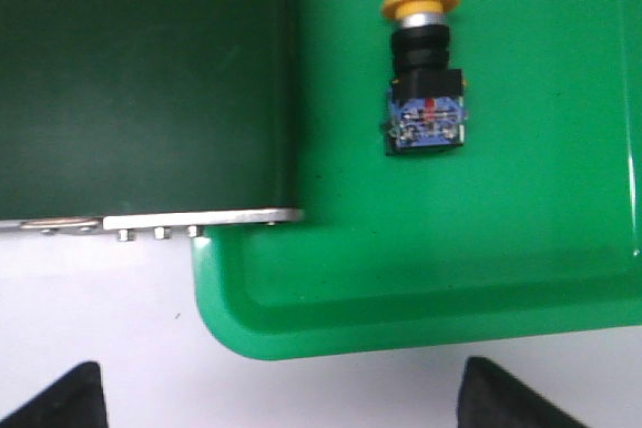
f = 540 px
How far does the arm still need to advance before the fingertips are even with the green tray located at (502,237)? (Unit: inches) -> 7.4 in
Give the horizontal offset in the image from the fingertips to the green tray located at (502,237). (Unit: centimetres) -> right 11.5 cm
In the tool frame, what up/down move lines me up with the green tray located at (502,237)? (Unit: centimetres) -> down 2.6 cm
